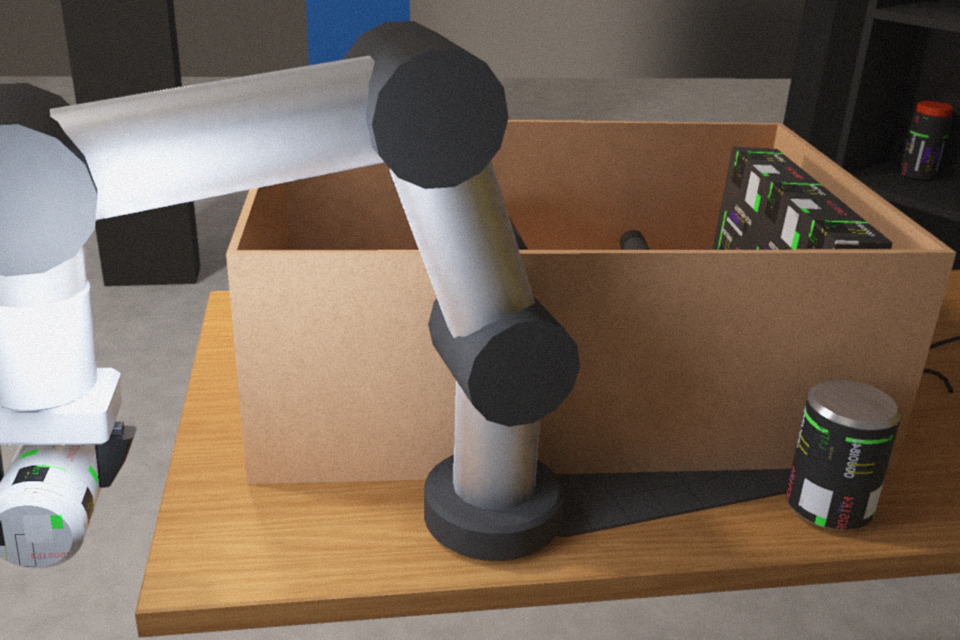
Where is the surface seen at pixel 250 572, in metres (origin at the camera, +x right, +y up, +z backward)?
(-0.179, -0.196, -0.751)

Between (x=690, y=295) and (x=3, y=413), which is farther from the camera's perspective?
(x=690, y=295)

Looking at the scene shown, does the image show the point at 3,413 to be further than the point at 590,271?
No

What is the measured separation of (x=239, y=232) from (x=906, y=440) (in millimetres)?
667

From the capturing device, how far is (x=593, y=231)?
3.938 ft

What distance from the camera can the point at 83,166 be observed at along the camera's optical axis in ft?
1.751

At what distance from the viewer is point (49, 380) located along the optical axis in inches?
23.45

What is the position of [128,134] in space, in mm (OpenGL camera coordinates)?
(-202, 107, -555)

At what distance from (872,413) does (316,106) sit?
1.654 ft

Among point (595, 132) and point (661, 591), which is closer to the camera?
point (661, 591)

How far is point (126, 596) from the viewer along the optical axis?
1.697 metres

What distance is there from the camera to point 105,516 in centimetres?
188.8

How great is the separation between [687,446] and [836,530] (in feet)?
0.468

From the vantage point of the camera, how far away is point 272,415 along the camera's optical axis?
0.822m

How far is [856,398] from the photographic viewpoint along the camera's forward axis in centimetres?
80.1

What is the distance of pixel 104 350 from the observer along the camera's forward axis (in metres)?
2.474

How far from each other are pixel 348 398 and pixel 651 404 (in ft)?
0.870
